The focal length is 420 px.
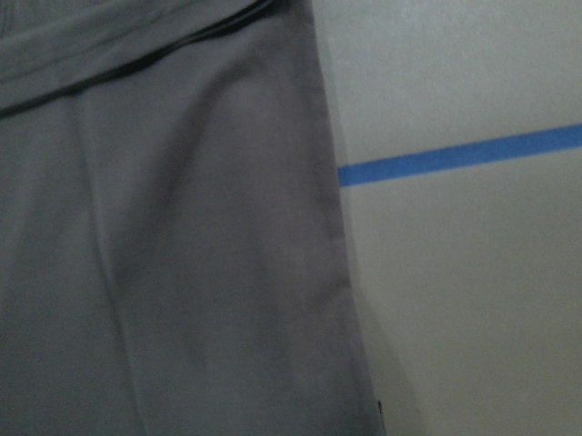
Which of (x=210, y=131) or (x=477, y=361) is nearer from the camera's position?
(x=477, y=361)

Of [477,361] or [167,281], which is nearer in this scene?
[477,361]

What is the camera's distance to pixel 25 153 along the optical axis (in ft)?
0.74

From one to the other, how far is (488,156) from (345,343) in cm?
10.4

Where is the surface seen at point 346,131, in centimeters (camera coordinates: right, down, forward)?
(2.6, -4.0, 19.6)

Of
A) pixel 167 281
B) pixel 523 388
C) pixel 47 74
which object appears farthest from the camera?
pixel 47 74

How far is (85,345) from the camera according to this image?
8.32 inches

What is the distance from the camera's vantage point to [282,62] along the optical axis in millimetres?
203

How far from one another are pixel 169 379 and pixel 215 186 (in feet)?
0.31

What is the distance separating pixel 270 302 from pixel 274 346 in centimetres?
2.0

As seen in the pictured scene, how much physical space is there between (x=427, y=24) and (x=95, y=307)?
0.21 meters

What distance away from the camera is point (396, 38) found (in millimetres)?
195

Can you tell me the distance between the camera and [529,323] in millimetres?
176

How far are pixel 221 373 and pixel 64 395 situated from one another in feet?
0.28

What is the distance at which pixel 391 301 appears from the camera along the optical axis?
0.19 metres

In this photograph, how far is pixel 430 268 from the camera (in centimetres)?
18.5

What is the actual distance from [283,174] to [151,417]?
0.13 m

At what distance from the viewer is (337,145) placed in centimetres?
19.7

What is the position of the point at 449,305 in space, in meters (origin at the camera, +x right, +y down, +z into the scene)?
(0.068, 0.039, 0.183)

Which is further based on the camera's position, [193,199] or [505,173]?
[193,199]

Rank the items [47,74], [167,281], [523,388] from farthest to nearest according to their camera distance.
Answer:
[47,74] → [167,281] → [523,388]

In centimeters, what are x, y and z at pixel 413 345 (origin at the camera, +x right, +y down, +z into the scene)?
(5.3, 5.7, 18.5)

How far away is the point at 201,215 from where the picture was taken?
20.1 centimetres
